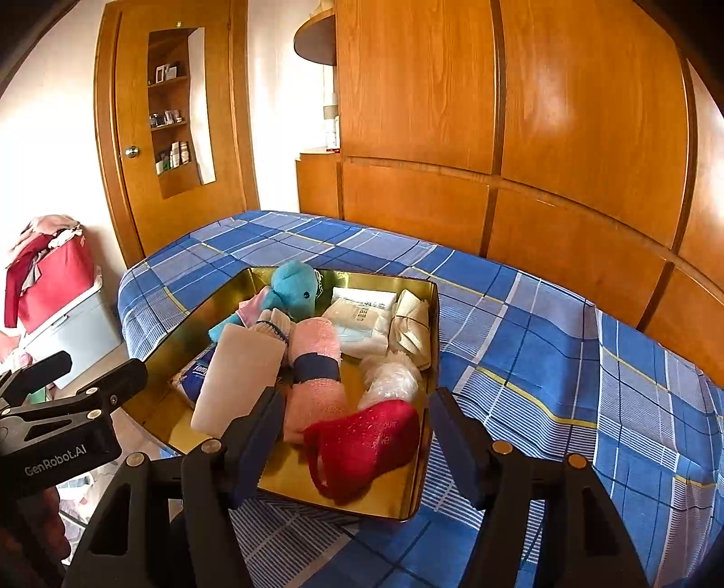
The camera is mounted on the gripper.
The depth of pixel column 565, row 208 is 14 inches.
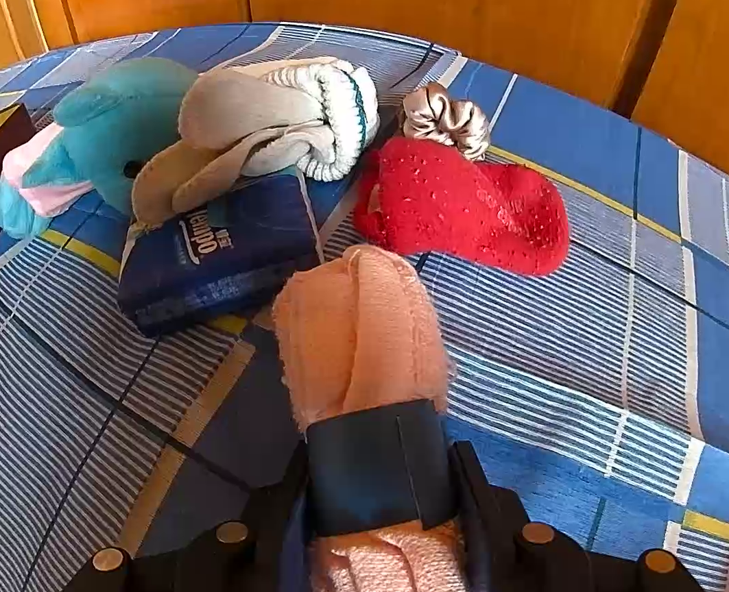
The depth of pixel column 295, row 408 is 4 inches.
